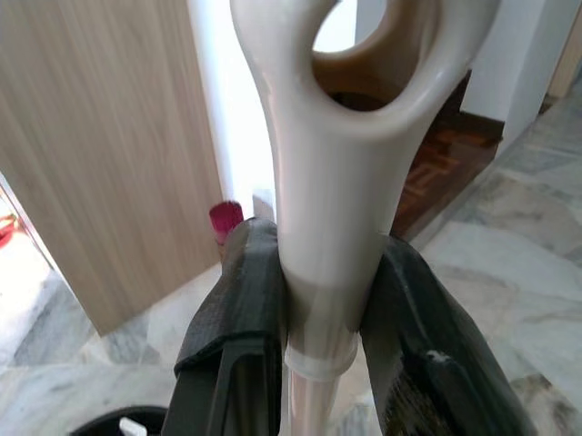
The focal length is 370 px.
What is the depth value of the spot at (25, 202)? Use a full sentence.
The depth of the spot at (25, 202) is 77.2 cm.
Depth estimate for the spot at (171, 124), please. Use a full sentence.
Measured from the camera, the spot at (171, 124) is 92.4 cm away.
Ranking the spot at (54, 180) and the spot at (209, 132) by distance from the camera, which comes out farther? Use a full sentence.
Measured from the camera, the farther of the spot at (54, 180) and the spot at (209, 132) is the spot at (209, 132).
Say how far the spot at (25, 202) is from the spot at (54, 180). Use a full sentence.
From the spot at (25, 202) to the spot at (54, 180) it is 7.1 cm.
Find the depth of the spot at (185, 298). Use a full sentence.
The spot at (185, 298) sits 112.4 cm from the camera.
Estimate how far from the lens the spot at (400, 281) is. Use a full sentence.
From where the picture was taken, the spot at (400, 281) is about 7.1 cm away.
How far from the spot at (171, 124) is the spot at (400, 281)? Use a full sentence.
Going straight from the spot at (400, 281) to the spot at (171, 124) covers 94.5 cm.
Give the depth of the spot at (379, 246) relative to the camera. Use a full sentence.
Along the camera's viewing axis, the spot at (379, 246) is 6.8 cm out.
